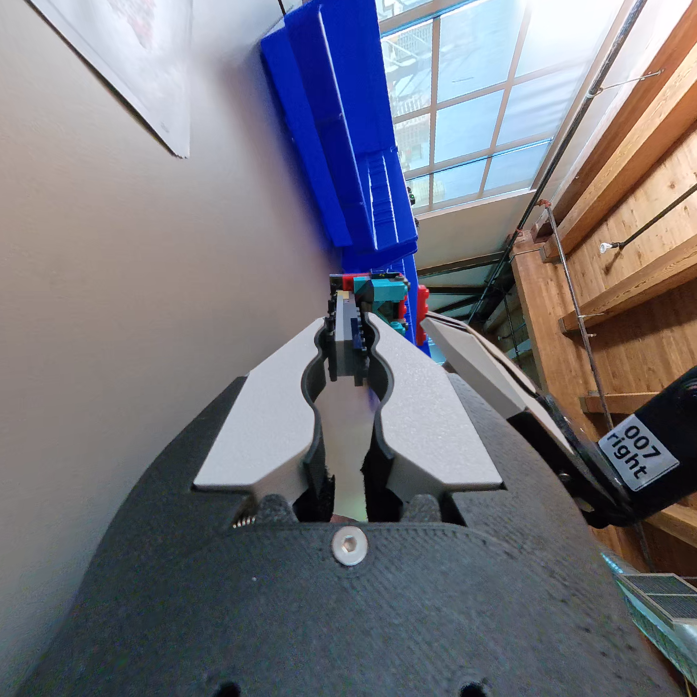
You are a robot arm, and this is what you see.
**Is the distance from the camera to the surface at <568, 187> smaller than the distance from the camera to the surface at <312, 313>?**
no

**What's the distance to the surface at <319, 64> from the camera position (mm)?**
218 millimeters, roughly.

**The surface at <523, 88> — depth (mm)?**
The camera is 2743 millimeters from the surface at <523, 88>.

